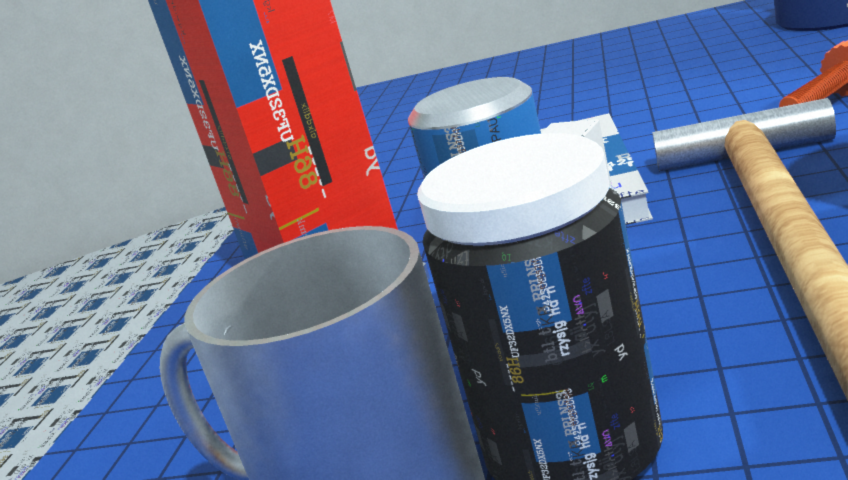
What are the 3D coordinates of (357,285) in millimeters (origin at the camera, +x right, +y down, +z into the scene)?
(-26, 18, 337)

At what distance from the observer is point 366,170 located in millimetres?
549

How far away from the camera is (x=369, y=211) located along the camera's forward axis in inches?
21.85

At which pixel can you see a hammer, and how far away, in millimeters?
(779,205), 443 millimeters

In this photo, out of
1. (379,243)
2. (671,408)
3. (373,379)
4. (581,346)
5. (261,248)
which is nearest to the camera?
(373,379)

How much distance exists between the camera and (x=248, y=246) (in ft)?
1.867

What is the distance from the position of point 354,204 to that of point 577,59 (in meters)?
0.469

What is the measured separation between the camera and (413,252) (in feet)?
0.959

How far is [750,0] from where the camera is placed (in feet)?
3.195

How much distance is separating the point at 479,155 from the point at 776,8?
0.628 meters

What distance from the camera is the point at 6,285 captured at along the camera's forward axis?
10.702 ft

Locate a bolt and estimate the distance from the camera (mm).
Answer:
[825,81], 594 mm

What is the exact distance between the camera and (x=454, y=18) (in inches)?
137.92

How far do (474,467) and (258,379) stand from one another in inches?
3.67

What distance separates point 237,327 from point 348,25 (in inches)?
125.67

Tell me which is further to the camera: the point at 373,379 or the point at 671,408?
the point at 671,408

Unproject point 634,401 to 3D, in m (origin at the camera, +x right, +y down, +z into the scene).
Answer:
(0.075, 0.057, 0.309)

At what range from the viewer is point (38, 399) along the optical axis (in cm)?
230.7

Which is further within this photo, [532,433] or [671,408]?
[671,408]
